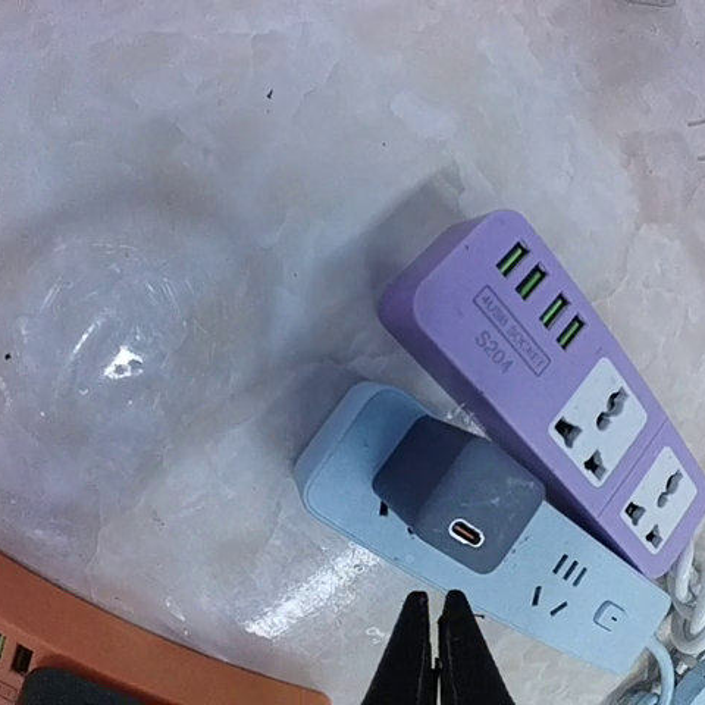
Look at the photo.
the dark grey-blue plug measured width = 0.03 m
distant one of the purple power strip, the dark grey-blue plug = the purple power strip
